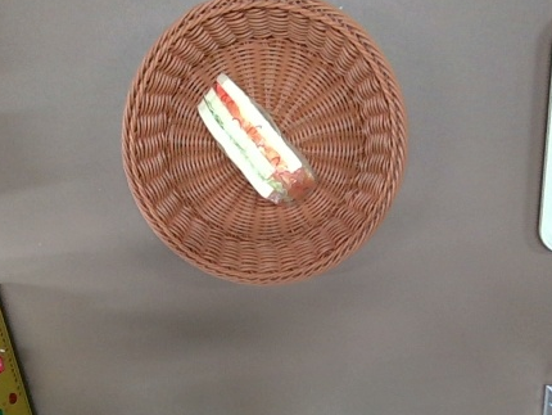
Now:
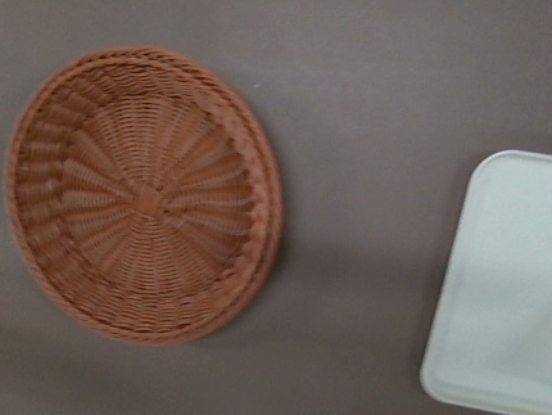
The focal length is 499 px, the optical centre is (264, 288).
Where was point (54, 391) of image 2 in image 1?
[196, 361]
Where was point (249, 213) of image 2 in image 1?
[361, 130]
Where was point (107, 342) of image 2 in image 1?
[240, 298]
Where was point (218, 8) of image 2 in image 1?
out of view
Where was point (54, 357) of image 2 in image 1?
[189, 329]
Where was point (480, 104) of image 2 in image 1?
out of view
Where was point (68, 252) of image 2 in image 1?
[191, 218]
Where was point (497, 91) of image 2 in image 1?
out of view
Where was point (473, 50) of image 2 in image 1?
out of view
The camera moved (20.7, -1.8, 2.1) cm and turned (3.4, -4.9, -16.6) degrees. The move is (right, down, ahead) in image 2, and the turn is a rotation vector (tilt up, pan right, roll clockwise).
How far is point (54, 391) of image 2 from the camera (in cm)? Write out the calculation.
Match in image 1: (196, 361)
Lens distortion: small
With the camera's turn undone = (196, 361) rotated by (-3.4, 4.9, 16.6) degrees = (216, 374)
Shift in x = 216 − 54 = 162 px
Pixels from centre = 216 − 264 = -48 px
Depth = (focal length × move right − pixels from centre × move ahead) ÷ shift = (499 × 20.7 − (-48) × 2.1) ÷ 162 = (10329.3 − (-100.8)) ÷ 162 = 10430.1 ÷ 162 = 64.4 cm
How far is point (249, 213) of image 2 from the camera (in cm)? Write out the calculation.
Match in image 1: (361, 130)
Lens distortion: small
With the camera's turn undone = (361, 130) rotated by (-3.4, 4.9, 16.6) degrees = (441, 199)
Shift in x = 441 − 249 = 192 px
Pixels from centre = 441 − 264 = 177 px
Depth = (focal length × move right − pixels from centre × move ahead) ÷ shift = (499 × 20.7 − 177 × 2.1) ÷ 192 = (10329.3 − 371.7) ÷ 192 = 9957.6 ÷ 192 = 51.9 cm
